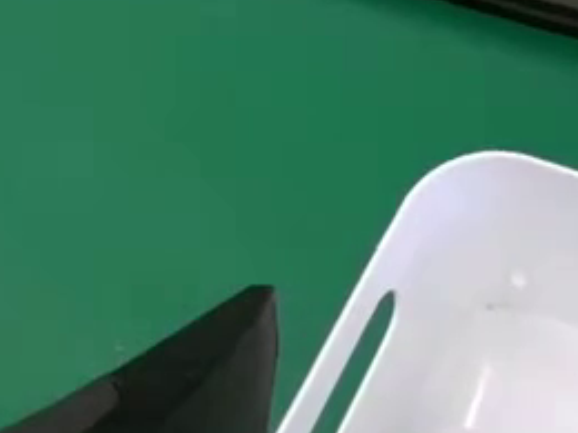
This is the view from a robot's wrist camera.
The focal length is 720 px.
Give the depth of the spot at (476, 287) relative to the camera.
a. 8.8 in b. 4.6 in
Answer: a
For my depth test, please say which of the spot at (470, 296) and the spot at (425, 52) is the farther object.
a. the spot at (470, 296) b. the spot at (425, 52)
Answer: b
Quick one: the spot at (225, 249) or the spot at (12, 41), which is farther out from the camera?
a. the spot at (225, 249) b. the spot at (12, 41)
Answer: b
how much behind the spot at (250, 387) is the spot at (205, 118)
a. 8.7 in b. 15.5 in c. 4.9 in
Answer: a
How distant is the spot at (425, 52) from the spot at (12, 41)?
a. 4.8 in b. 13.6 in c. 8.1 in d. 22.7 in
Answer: c
